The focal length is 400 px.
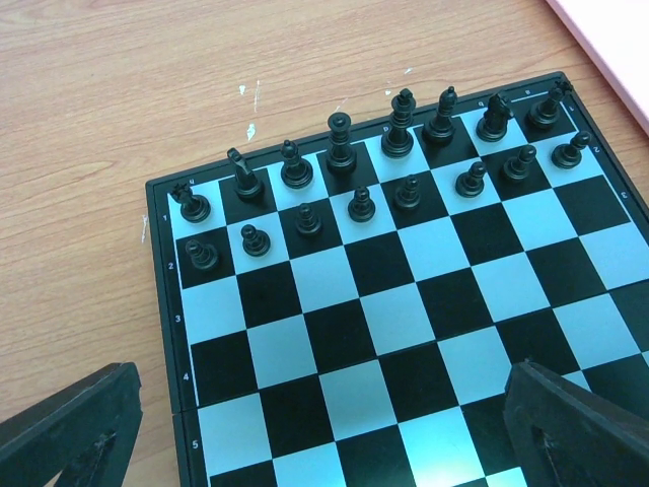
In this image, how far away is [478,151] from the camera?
240 mm

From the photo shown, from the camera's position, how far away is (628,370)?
0.192 m

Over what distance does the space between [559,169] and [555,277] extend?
0.067 m

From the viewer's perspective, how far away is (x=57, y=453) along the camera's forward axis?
0.219 ft

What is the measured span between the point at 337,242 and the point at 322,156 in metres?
0.058

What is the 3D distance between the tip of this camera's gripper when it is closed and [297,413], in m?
0.113

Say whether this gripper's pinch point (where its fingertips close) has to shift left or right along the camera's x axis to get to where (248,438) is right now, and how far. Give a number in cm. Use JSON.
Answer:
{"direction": "left", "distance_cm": 3.6}

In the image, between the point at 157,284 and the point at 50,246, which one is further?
the point at 50,246

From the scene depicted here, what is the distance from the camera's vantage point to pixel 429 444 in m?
0.187

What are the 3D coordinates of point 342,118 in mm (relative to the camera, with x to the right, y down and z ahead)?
(11, -67, 207)

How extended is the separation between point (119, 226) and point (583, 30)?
13.72 inches

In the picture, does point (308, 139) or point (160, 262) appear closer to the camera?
point (160, 262)

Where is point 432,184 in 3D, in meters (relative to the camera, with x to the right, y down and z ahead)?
(0.066, -0.036, 0.234)

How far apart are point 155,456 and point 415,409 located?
0.139m

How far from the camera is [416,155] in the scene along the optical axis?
9.51 inches

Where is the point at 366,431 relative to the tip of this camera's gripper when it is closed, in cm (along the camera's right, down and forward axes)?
(2.1, 5.6, 9.6)

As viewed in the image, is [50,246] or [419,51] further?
[419,51]

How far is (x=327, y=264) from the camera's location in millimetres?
222

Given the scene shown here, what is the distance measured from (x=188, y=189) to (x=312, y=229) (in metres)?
0.072

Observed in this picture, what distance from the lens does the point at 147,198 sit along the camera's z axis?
9.77 inches

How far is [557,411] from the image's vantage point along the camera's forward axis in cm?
7.4

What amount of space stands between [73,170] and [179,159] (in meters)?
0.078

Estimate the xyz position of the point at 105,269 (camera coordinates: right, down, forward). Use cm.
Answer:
(-13.6, 1.5, 24.9)

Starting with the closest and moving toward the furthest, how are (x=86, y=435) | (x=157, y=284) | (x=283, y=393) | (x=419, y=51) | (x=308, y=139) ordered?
(x=86, y=435) → (x=283, y=393) → (x=157, y=284) → (x=308, y=139) → (x=419, y=51)

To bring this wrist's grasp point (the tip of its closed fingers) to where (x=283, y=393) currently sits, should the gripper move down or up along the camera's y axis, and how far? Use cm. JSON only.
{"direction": "down", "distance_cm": 4.0}

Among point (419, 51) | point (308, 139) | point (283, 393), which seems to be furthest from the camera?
point (419, 51)

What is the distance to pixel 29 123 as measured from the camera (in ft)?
0.971
